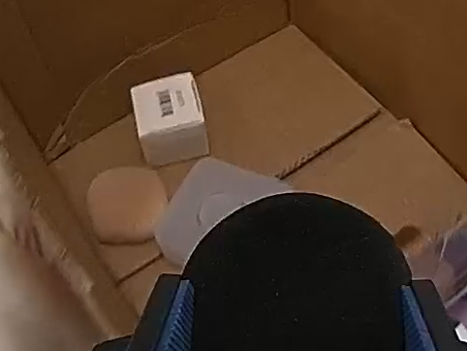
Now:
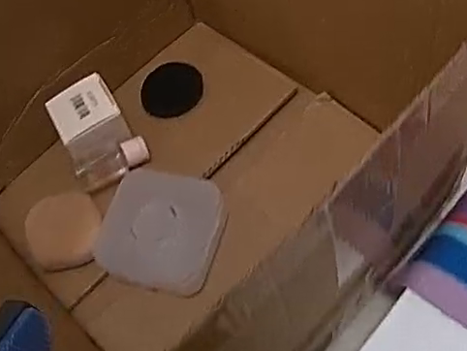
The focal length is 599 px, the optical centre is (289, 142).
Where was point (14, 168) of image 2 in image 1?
[84, 130]
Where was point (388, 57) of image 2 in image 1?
out of view
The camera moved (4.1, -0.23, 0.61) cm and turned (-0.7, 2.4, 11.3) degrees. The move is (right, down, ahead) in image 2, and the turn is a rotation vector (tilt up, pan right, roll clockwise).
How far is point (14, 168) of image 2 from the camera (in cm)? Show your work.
In image 1: (84, 130)
Lens distortion: too large to triangulate
Estimated depth: about 46.8 cm
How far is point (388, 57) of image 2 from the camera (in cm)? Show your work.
In image 1: out of view, so can't triangulate
Estimated depth: about 38.8 cm
